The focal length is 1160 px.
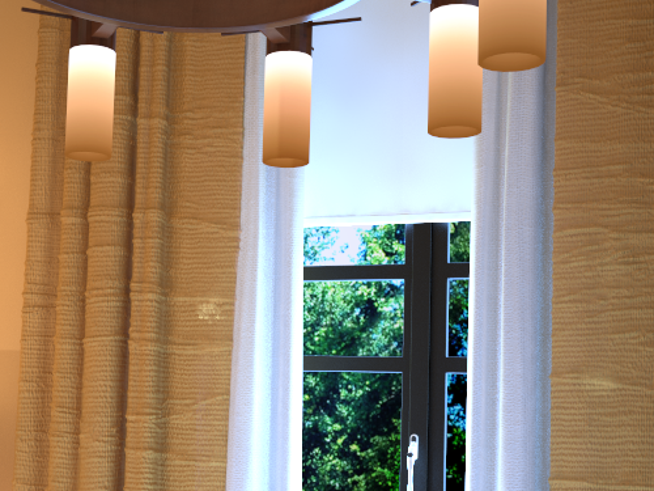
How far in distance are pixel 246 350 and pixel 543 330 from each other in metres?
0.86

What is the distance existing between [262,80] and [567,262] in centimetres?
108

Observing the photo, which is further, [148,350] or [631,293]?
[148,350]

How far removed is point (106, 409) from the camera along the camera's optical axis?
11.5 ft

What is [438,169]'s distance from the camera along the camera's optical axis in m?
3.78

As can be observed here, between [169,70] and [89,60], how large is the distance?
1592 mm

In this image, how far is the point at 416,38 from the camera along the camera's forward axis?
3871mm

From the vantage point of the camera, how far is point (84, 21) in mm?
2130

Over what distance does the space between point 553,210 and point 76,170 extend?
148 centimetres

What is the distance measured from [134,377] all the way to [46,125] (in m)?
0.90

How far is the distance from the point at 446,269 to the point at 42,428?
4.57ft

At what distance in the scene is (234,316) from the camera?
3.51 metres

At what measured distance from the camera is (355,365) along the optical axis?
3790 mm

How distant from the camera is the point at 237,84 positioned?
3.63 metres

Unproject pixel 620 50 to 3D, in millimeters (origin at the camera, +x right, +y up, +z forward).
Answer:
(788, 523, 3291)

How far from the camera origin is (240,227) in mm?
3552

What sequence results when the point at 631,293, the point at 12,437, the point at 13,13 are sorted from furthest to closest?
1. the point at 13,13
2. the point at 12,437
3. the point at 631,293

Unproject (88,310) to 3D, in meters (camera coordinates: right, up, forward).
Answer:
(-0.75, -0.20, 3.59)

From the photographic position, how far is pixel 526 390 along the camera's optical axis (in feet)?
10.6

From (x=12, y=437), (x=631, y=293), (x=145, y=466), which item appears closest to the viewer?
(x=631, y=293)

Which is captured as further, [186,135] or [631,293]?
[186,135]

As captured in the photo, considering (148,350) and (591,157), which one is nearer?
(591,157)

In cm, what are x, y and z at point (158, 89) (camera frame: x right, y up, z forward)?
(-53, 49, 365)
